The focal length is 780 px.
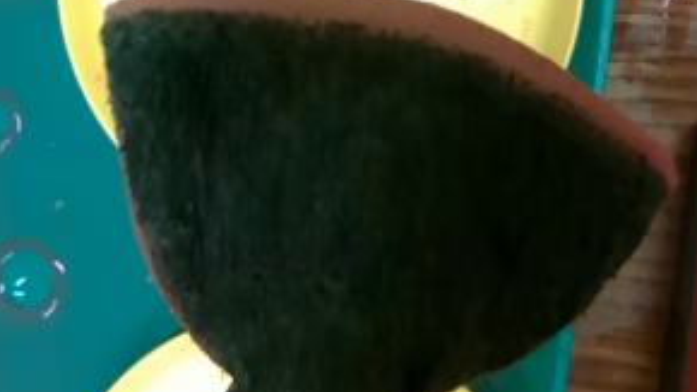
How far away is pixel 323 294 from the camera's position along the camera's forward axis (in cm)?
7.4

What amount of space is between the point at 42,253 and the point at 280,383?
10.74 inches

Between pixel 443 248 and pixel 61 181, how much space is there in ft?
0.90

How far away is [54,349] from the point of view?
32.5 cm

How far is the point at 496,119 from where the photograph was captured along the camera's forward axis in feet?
0.24

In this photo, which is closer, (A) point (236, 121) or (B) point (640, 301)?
(A) point (236, 121)

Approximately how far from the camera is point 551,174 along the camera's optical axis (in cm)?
7.5

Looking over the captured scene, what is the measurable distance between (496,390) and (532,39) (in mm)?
132

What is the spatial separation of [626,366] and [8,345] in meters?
0.25

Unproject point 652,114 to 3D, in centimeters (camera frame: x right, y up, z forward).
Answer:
(11.0, 3.0, 28.9)

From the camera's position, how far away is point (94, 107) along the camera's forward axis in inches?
11.47

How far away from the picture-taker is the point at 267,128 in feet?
0.24

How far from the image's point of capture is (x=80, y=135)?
31.2cm

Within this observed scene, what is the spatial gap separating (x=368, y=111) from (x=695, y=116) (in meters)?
0.25

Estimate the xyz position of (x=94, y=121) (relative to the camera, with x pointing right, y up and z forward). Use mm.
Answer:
(-104, 30, 310)

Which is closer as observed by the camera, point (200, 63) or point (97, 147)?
point (200, 63)

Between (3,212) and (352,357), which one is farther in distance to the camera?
(3,212)

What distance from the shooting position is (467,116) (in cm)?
7.2

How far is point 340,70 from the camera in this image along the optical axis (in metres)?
0.07

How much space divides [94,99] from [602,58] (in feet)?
0.61

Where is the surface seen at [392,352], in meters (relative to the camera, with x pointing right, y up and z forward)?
(0.004, -0.015, 0.076)
